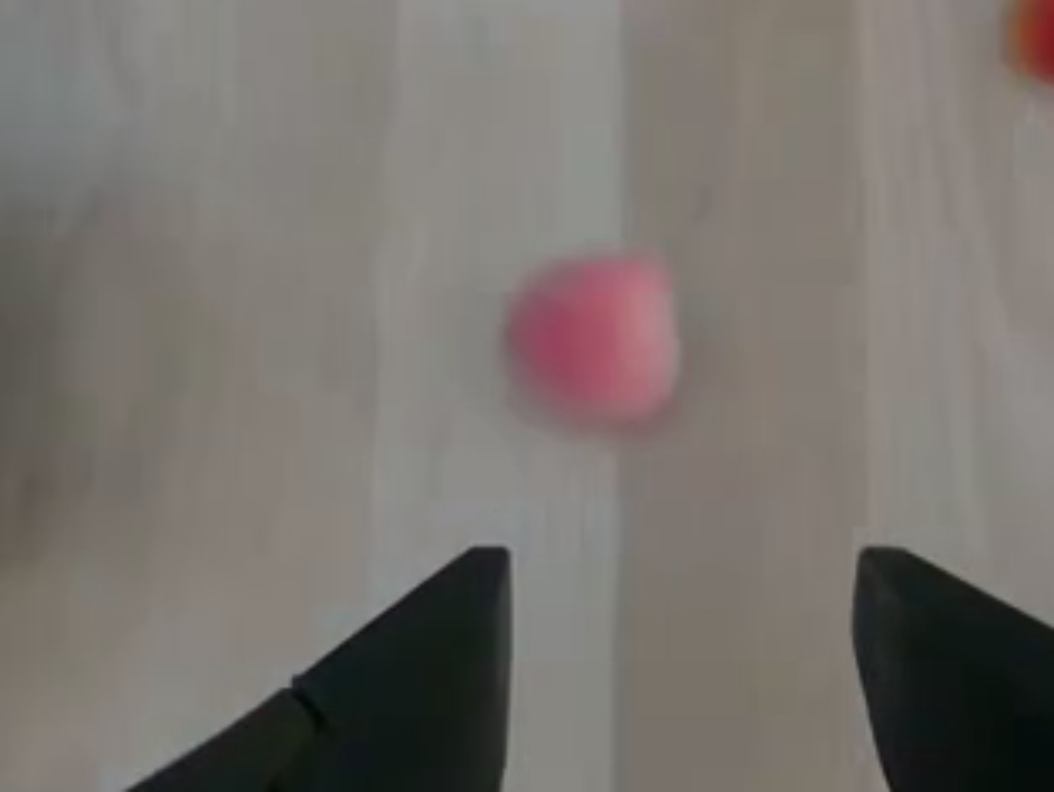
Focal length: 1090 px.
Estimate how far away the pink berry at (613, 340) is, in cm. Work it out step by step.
Physical size ≈ 3.0 cm
Opposite edges: (508, 340), (676, 340)
Apparent size = 676 - 508 = 168 px
Distance from the camera = focal length · physical size / apparent size = 1090 · 3.0 / 168 = 19.5 cm
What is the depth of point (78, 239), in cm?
21.7
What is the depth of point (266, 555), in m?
0.21
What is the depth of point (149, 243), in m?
0.22
